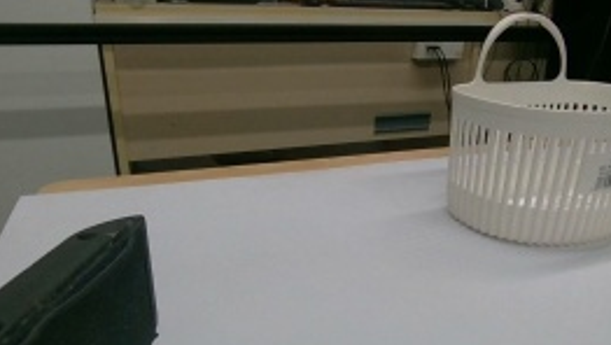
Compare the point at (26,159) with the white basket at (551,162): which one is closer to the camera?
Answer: the white basket at (551,162)
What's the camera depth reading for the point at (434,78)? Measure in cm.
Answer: 171.1 cm
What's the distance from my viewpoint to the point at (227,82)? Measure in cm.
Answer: 149.6 cm
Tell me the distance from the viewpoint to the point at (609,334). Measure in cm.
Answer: 25.7 cm
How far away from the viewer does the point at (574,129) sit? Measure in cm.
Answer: 31.8 cm
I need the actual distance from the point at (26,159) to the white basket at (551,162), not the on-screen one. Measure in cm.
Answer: 135.9 cm
